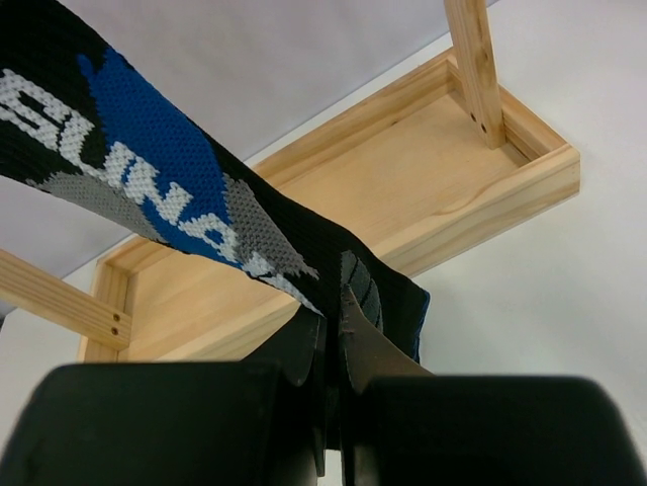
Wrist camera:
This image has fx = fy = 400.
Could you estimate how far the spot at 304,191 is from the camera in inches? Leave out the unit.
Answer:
20.5
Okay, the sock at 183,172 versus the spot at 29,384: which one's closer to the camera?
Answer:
sock at 183,172
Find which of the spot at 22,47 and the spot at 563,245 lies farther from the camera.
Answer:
spot at 563,245
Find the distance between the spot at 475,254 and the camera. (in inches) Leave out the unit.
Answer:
14.4
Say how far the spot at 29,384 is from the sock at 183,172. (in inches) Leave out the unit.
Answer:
25.9
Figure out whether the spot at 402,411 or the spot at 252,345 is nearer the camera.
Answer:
spot at 402,411
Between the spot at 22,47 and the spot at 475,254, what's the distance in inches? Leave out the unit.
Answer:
13.7
